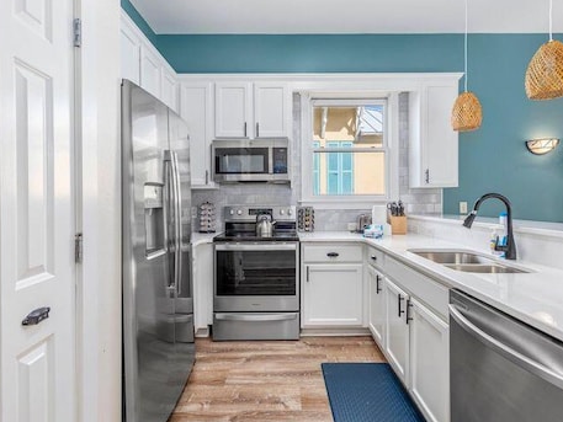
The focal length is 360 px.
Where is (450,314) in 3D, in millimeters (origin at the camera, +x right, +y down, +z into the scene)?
(704, 430, 1509)

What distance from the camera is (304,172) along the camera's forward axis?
3.72 metres

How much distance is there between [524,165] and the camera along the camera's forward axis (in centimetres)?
375

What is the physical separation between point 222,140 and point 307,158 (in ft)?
2.91

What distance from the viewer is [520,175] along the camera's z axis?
12.3 feet

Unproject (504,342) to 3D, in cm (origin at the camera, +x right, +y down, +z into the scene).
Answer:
(71, 42, 114)

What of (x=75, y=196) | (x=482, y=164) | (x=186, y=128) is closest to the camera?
(x=75, y=196)

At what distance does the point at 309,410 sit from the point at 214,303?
1.27m

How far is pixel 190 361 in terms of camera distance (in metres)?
2.43

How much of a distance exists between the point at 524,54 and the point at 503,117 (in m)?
0.69

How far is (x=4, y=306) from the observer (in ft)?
3.26

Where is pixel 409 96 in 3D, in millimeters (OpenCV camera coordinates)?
(1305, -1169, 3632)

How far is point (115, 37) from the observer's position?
1.64 meters

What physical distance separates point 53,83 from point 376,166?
10.2 ft

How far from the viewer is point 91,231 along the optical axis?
1406mm

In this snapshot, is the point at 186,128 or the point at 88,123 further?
the point at 186,128

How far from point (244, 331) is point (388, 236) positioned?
59.5 inches

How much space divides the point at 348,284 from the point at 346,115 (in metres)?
1.78

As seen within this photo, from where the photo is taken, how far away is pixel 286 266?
10.1 ft

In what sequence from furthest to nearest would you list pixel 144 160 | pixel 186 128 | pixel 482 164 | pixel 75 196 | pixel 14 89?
pixel 482 164, pixel 186 128, pixel 144 160, pixel 75 196, pixel 14 89

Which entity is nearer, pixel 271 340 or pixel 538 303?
pixel 538 303

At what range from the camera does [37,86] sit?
113cm

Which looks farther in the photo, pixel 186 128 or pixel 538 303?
pixel 186 128
